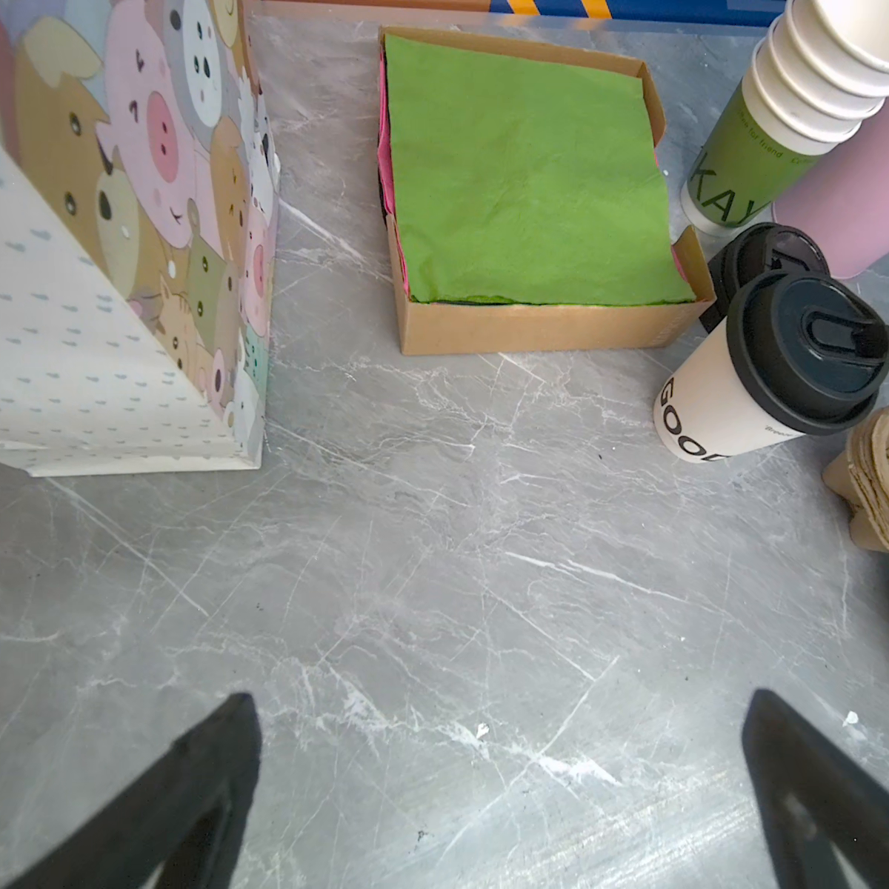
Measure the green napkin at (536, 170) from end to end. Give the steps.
Physical size ~ 19.3 cm
Opposite edges: (393, 168), (660, 173)
Apparent size = sqrt((660 - 393)**2 + (173 - 168)**2) = 267 px
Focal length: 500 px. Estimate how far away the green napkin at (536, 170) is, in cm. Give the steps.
Distance = focal length * physical size / apparent size = 500 * 19.3 / 267 = 36.1 cm
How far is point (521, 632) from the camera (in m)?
0.296
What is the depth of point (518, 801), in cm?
26.9
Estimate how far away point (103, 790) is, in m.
0.230
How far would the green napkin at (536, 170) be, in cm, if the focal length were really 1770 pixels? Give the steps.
Distance = focal length * physical size / apparent size = 1770 * 19.3 / 267 = 127.9 cm
